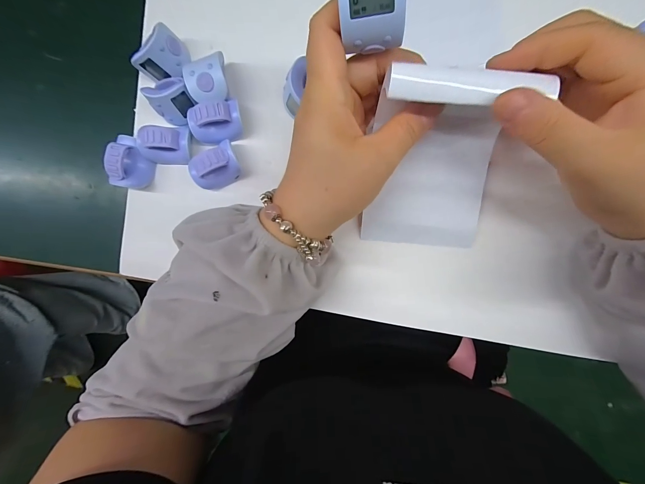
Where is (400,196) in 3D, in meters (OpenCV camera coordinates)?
(0.060, -0.035, 0.219)

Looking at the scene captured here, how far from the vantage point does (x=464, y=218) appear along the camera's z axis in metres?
0.222

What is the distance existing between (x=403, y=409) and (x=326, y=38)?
0.333 meters

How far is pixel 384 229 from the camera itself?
0.229m

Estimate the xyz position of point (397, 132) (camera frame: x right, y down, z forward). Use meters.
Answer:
(0.043, -0.062, 0.162)

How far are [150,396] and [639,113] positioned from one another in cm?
31.2

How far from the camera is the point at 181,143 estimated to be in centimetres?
23.0

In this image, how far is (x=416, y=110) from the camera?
0.558 ft

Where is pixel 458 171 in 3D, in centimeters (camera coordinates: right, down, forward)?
(10.0, -5.2, 21.1)

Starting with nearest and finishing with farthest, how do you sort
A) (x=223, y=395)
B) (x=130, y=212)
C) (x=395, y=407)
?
(x=223, y=395), (x=130, y=212), (x=395, y=407)

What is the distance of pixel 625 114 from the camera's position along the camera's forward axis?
0.440ft

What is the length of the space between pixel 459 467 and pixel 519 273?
19.5 centimetres

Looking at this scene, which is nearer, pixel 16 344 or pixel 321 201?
pixel 321 201

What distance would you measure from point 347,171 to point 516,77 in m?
0.104

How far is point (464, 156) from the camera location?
0.205 m

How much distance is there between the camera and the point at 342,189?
161 mm

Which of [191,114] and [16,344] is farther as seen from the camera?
[16,344]

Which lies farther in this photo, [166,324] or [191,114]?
[191,114]

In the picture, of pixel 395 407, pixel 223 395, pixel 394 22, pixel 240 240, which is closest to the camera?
pixel 394 22

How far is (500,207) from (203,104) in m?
0.239

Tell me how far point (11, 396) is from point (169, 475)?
29.17 inches

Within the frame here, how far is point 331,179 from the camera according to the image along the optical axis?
6.26 inches

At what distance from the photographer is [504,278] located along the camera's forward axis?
22.4cm
